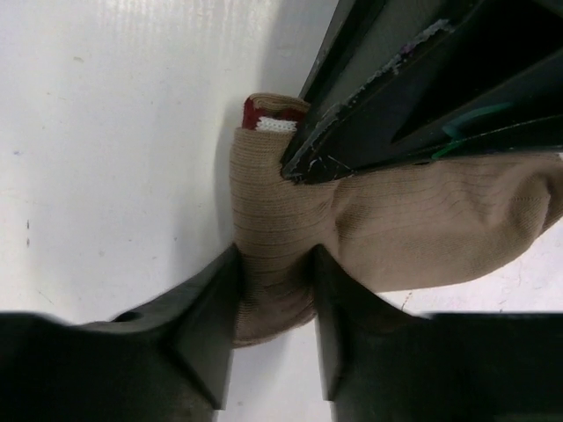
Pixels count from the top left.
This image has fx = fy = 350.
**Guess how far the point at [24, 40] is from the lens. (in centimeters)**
I'd estimate 11.4 cm.

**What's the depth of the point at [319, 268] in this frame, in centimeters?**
11.9 cm or so.

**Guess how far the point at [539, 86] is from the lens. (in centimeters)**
7.4 cm.

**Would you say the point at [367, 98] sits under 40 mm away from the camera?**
No

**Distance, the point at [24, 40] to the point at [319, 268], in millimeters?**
Around 125 mm.

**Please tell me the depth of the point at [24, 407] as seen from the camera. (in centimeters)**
Its depth is about 3.4 cm.

